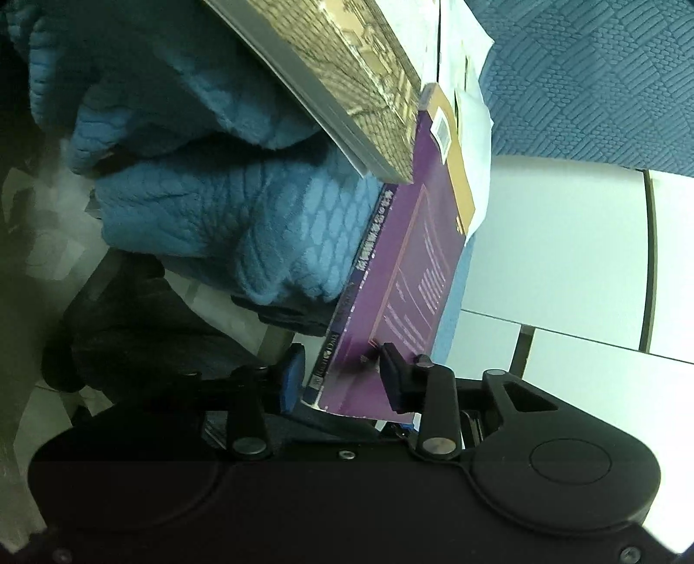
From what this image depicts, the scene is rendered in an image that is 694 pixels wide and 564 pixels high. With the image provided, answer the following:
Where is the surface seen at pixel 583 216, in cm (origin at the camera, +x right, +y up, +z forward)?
(43.0, 12.3, 47.5)

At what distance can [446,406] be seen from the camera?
0.079 meters

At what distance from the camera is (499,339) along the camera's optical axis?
49.5 centimetres

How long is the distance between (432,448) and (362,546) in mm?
29

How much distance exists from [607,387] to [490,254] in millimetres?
318

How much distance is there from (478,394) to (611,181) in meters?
0.638

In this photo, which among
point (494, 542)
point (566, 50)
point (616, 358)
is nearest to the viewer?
point (494, 542)

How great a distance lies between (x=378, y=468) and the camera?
5.6 centimetres

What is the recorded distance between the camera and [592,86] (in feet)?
0.813

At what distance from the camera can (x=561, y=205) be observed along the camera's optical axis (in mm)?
498

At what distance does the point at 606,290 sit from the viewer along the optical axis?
1.411ft

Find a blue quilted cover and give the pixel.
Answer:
(243,226)

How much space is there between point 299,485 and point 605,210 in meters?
0.657

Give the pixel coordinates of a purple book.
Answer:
[403, 277]

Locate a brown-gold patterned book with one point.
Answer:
(347,87)

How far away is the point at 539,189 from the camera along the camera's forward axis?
52.2 centimetres

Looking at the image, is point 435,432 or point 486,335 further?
point 486,335

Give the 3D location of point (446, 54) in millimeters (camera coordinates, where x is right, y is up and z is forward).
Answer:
(68, 156, 175)

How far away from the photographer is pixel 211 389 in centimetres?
8.6

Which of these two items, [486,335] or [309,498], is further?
[486,335]
